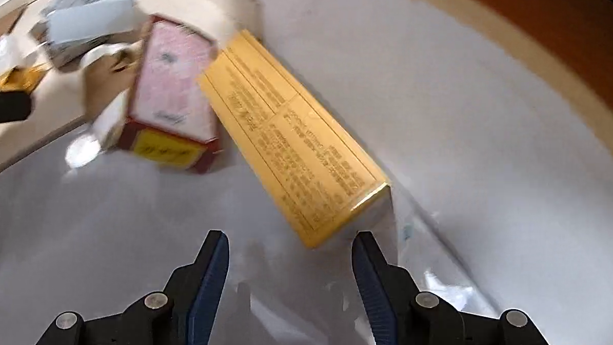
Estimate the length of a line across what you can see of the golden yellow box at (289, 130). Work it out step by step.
True size ≈ 3.4 cm
Endpoints: (249, 163), (320, 105)
Size in pixels = √((320 - 249)² + (163 - 105)²) = 92 px
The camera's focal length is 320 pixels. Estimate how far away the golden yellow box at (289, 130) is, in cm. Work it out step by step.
Depth = focal length · true size / size in pixels = 320 · 3.4 / 92 = 11.8 cm
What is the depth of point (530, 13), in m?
0.066
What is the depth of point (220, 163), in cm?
17.5
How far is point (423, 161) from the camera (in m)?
0.140
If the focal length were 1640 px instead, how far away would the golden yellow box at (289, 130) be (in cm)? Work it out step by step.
Depth = focal length · true size / size in pixels = 1640 · 3.4 / 92 = 60.6 cm
